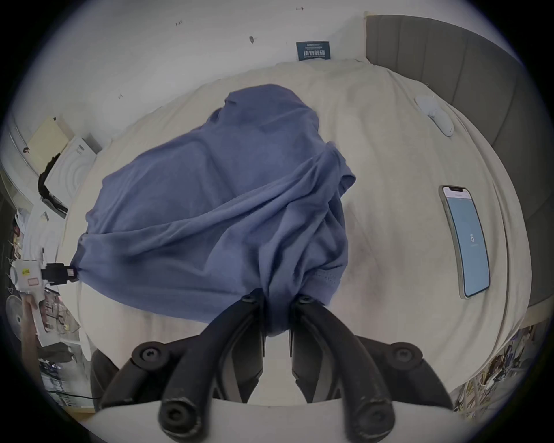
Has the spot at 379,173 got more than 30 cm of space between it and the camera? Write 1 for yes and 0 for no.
0
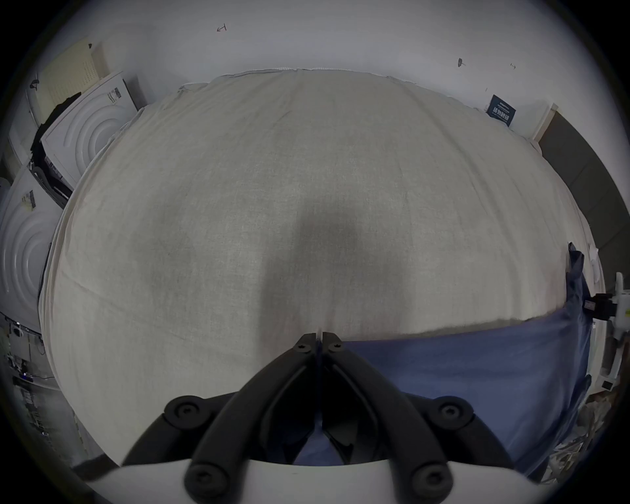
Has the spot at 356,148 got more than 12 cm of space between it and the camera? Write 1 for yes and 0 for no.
1
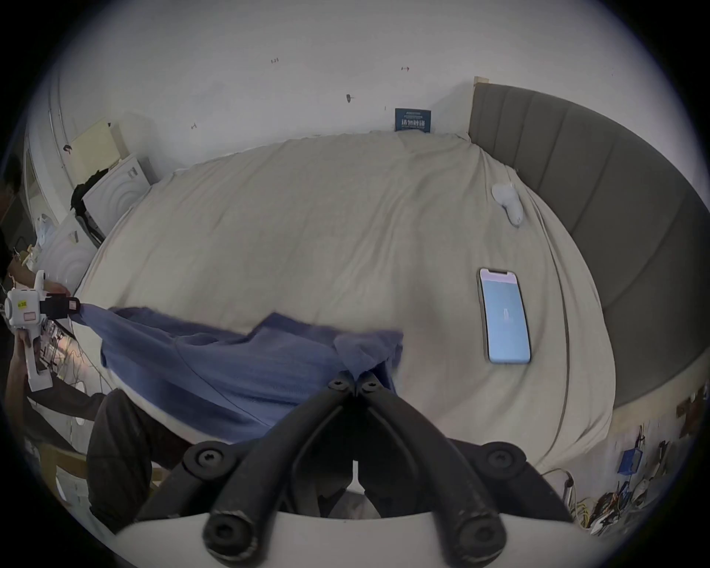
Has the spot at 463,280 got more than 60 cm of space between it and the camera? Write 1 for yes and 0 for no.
0
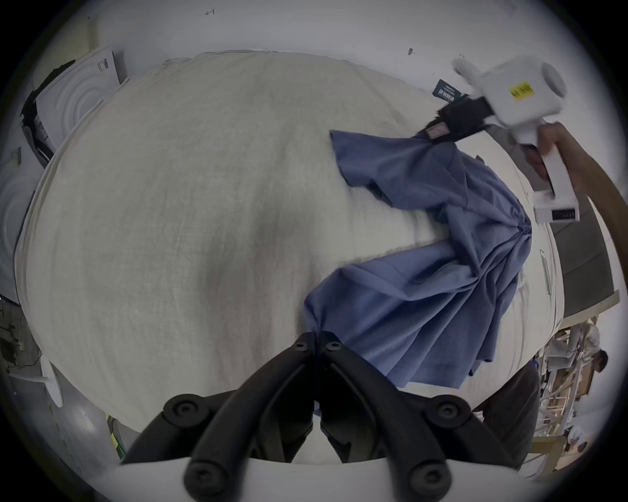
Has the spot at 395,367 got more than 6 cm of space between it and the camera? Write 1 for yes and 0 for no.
1
